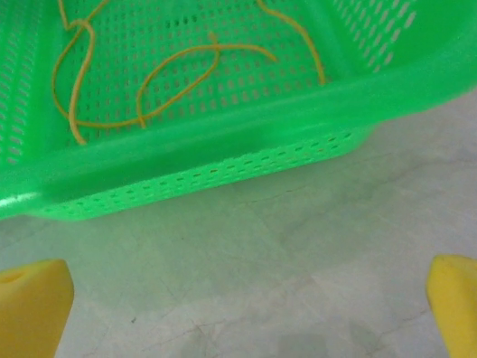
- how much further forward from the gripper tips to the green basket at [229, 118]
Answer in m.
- 0.020 metres
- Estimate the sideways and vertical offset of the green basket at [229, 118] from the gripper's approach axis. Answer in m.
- 0.005 metres left, then 0.036 metres up
